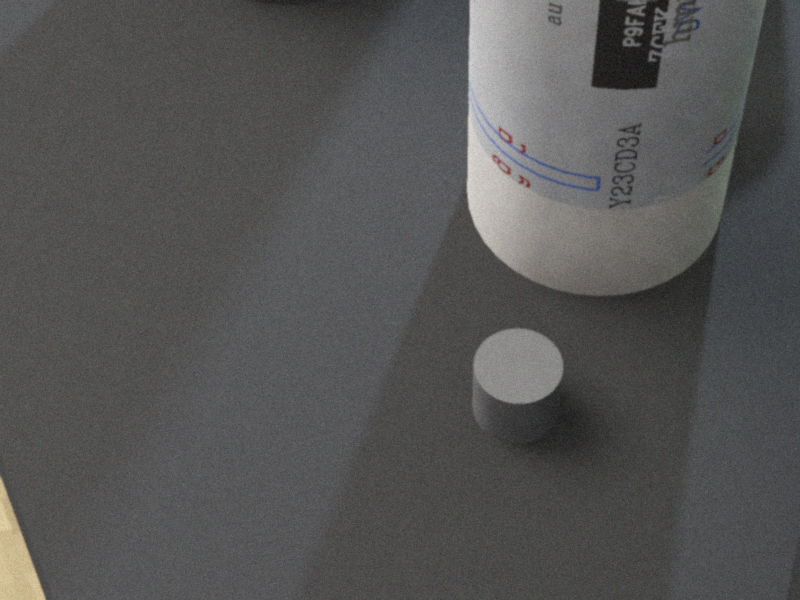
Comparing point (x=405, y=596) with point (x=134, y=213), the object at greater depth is point (x=134, y=213).
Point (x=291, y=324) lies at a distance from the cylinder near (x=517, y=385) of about 2.9in.
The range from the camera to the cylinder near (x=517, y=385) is 18.2in.
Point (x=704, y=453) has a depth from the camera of 18.6in.
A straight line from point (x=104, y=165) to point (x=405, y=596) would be 6.7in long.
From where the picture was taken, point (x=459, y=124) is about 21.3in away.
